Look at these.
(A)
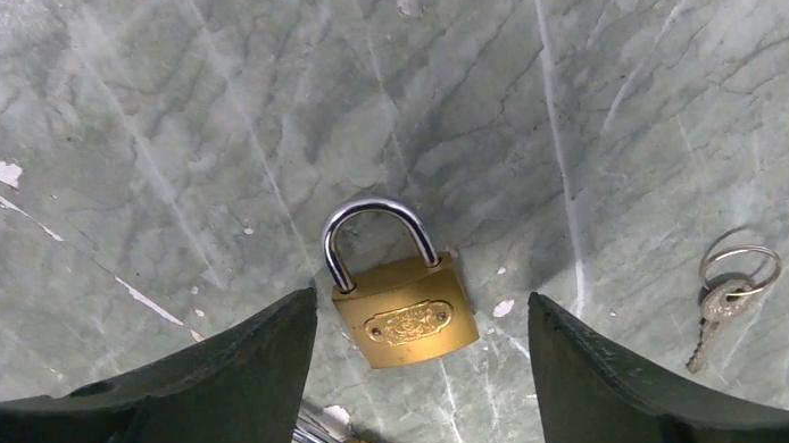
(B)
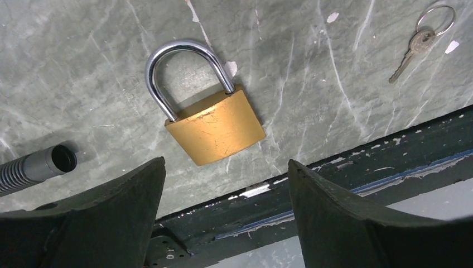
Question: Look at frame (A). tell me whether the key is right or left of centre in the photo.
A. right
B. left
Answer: A. right

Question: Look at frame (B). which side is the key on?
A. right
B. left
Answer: A. right

